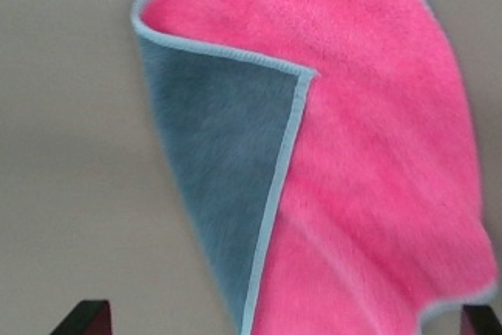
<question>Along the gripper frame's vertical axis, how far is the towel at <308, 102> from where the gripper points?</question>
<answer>4.1 centimetres up</answer>
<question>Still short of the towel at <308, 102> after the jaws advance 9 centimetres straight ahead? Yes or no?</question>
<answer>Yes</answer>
